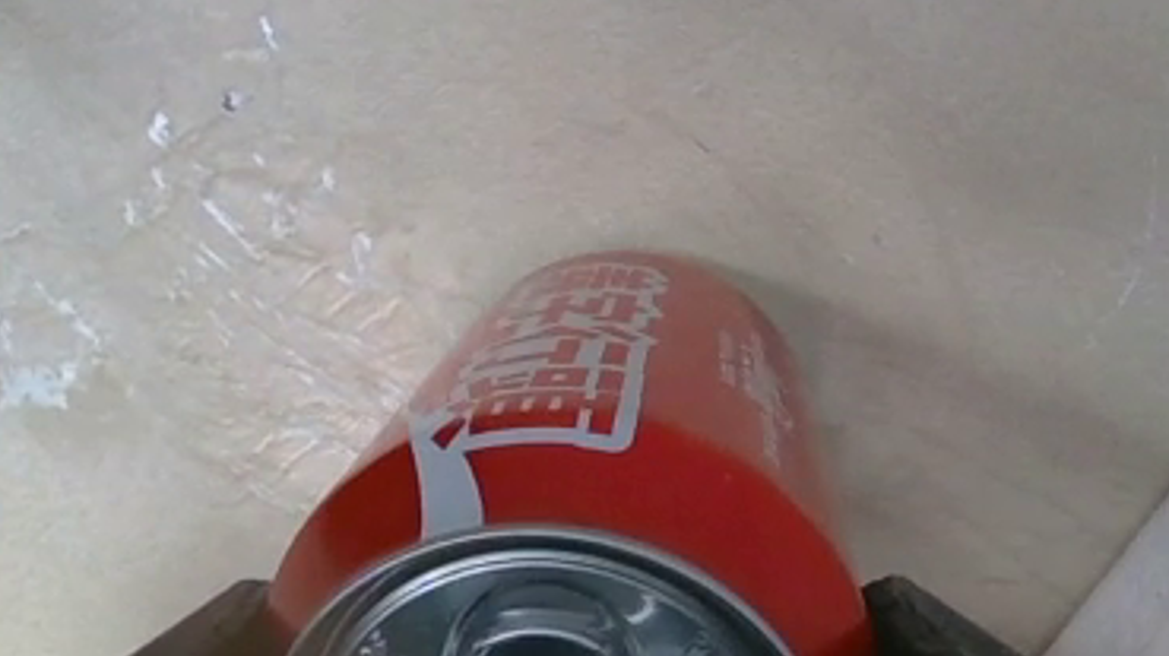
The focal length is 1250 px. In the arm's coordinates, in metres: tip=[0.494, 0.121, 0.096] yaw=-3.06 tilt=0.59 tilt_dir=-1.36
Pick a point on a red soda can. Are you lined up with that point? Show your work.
Red soda can: pixel (571, 603)
Going straight down, the gripper lands at: (572, 602)
Offset right in the picture ≈ 0.004 m
Offset up in the picture ≈ 0.016 m
Picture right, in the arm's axes = (cos(yaw), sin(yaw)) = (cos(-3.06), sin(-3.06)) = (-0.997, -0.082)
Picture up, in the arm's axes = (-sin(yaw), cos(yaw)) = (0.082, -0.997)
Move = offset right * picture right + offset up * picture up = 0.004 * (-0.997, -0.082) + 0.016 * (0.082, -0.997) = (-0.003, -0.016) m
Goal = tip + move = (0.494, 0.121) + (-0.003, -0.016) = (0.491, 0.105) m
Length of the move = sqrt((-0.003)^2 + (-0.016)^2) = 0.016 m
Lined up (within 0.02 m)? 0.016 < 0.02, so yes
